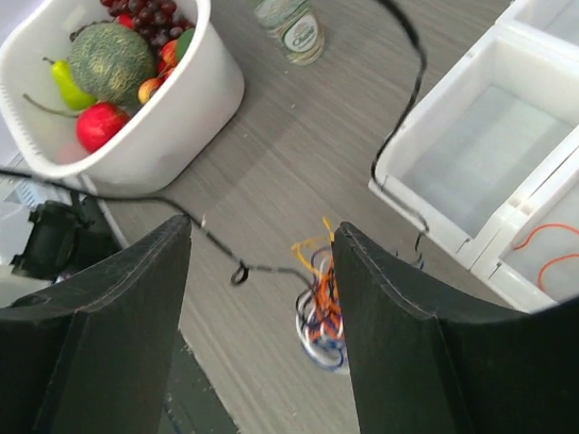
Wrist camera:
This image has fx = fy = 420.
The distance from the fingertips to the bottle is fifteen inches.
